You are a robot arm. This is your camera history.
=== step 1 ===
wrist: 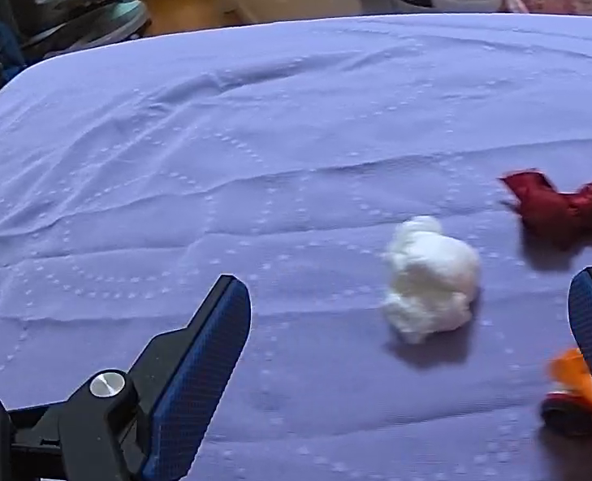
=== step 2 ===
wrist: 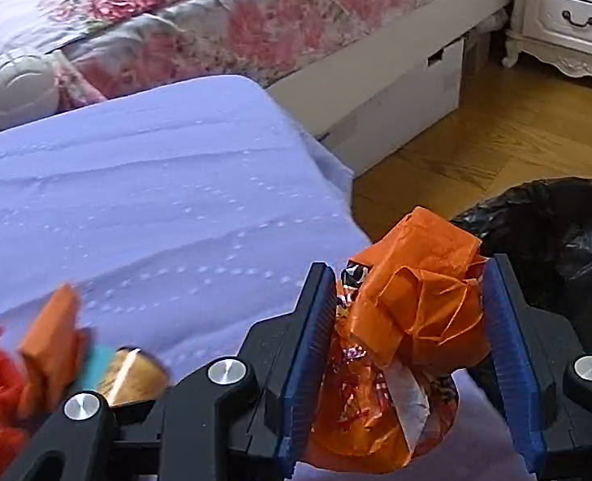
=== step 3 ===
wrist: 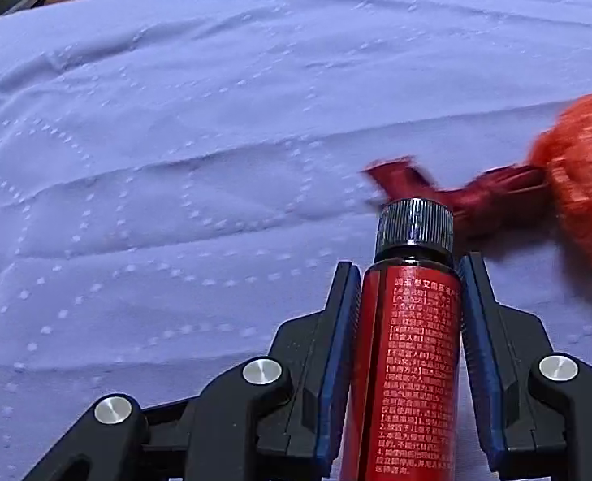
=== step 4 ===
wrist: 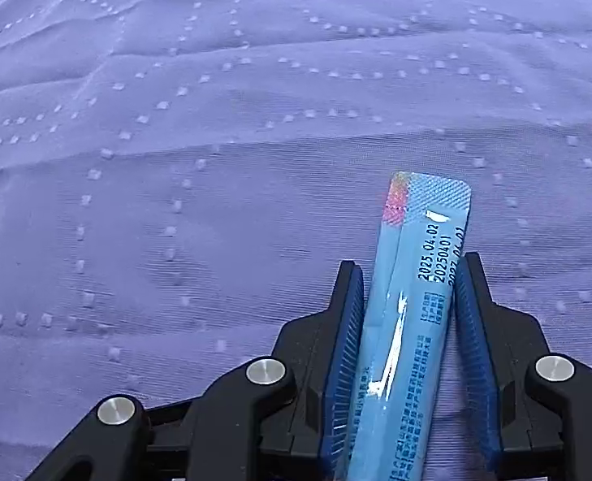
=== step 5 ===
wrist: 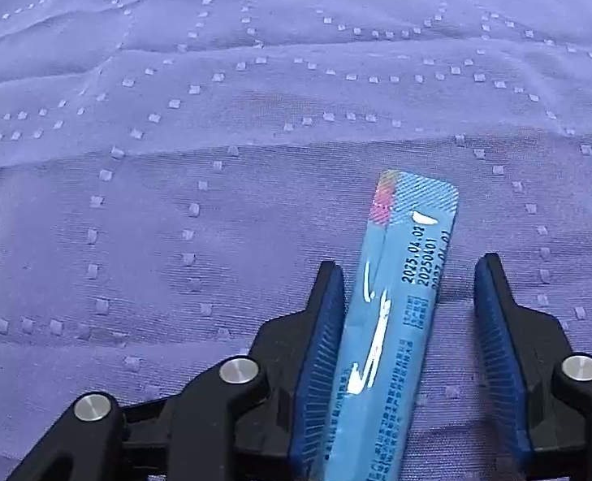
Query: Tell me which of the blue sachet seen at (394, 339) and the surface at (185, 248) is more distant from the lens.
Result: surface at (185, 248)
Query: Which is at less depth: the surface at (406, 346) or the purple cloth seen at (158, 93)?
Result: surface at (406, 346)
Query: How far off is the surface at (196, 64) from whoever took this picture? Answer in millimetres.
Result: 172
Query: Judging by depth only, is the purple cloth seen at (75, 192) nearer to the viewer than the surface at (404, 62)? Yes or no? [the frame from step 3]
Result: yes
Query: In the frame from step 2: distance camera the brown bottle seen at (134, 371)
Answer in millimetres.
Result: 172
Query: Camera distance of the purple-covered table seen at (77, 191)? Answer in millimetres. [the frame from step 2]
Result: 283
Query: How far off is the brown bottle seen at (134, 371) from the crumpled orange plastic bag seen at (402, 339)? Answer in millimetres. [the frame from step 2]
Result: 105
